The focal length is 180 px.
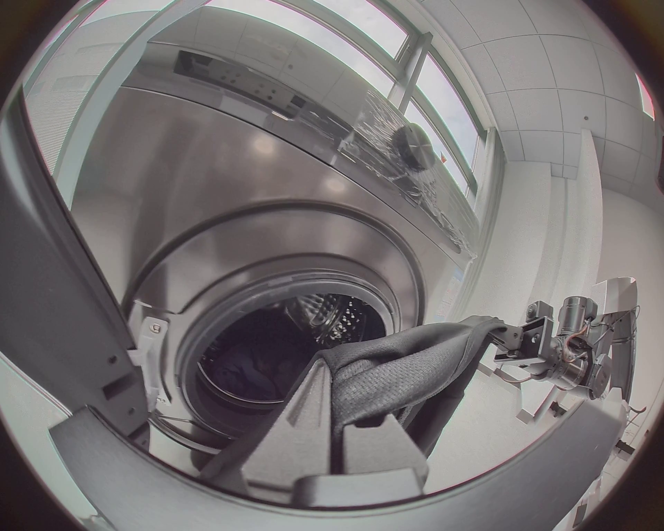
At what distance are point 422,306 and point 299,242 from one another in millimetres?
250

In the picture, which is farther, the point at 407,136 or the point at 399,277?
the point at 399,277

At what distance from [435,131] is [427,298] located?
5.024 feet

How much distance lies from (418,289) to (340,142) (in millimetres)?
241

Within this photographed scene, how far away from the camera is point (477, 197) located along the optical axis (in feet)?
4.732

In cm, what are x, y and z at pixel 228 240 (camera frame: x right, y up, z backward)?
(-8.6, 2.0, -13.8)

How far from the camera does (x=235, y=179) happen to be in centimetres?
12.2

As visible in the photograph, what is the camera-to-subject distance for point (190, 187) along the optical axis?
108mm

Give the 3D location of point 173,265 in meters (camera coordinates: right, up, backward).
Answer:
(-0.131, -0.001, -0.120)

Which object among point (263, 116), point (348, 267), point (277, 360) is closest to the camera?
point (263, 116)

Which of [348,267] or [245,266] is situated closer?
[245,266]

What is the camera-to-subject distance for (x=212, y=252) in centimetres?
13.5

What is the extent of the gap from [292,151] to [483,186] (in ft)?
6.920

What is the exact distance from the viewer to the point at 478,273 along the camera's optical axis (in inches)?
64.09

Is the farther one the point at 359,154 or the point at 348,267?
the point at 348,267

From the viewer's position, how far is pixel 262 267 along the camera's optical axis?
6.28 inches

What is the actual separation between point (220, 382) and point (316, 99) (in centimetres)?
48.7

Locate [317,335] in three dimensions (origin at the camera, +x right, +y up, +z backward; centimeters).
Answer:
(-4.4, -22.9, -55.9)

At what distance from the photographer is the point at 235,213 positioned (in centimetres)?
13.2

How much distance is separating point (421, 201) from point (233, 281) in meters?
0.232

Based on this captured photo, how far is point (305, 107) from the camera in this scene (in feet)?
0.392

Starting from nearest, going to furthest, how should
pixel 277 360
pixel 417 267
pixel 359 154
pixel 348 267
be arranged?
pixel 359 154 → pixel 348 267 → pixel 417 267 → pixel 277 360

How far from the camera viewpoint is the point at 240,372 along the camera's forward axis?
1.089ft
